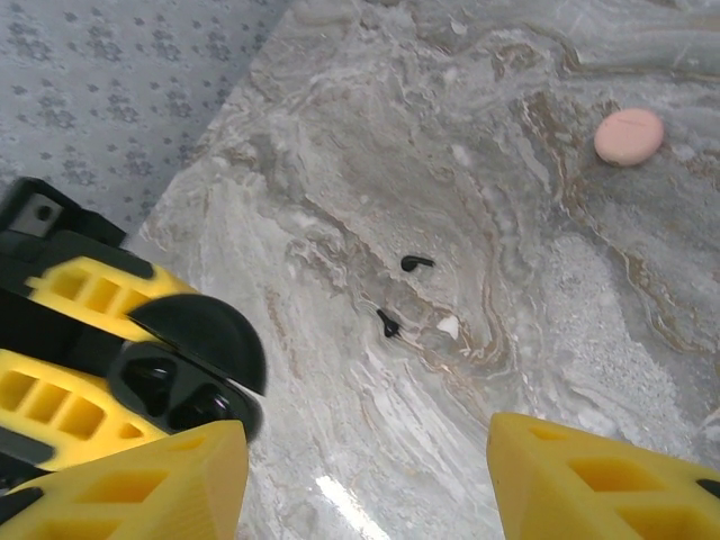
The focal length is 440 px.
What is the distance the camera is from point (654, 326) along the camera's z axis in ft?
1.038

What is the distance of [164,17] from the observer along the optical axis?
0.635 meters

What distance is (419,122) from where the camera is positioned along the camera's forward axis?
1.606 ft

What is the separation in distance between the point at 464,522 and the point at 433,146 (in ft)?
1.152

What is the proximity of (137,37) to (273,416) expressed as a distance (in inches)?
22.11

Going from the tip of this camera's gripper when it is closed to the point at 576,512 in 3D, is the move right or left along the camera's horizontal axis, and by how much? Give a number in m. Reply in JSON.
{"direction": "right", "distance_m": 0.027}

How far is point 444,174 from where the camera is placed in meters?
0.449

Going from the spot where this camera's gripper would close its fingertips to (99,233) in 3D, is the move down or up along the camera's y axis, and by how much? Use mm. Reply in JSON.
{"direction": "up", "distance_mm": 51}

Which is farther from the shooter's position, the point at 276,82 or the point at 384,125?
the point at 276,82

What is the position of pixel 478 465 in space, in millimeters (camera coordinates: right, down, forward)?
(91, 153, 341)

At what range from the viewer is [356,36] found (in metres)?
0.595

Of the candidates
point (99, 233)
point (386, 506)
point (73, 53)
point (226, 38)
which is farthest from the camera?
point (226, 38)

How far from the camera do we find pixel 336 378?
1.404 ft

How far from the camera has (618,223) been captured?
352 mm

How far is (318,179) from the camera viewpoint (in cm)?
53.4

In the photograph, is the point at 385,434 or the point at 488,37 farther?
the point at 488,37

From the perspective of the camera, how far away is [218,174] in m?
0.636

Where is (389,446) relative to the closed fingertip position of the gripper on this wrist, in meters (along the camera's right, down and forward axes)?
(0.023, 0.117, 0.286)

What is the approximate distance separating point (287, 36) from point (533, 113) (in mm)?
432

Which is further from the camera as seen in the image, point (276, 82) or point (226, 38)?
point (226, 38)

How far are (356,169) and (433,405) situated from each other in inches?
10.93

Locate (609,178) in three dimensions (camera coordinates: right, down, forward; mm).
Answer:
(208, -77, 368)

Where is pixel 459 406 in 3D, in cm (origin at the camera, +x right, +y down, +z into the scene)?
(8.1, 11.4, 36.3)

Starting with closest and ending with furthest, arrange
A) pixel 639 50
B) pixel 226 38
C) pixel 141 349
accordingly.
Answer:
pixel 141 349 < pixel 639 50 < pixel 226 38

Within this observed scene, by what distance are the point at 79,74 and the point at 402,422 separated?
616 millimetres

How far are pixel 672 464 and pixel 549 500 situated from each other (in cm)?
2.0

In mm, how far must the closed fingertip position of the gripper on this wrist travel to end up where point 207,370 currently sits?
58
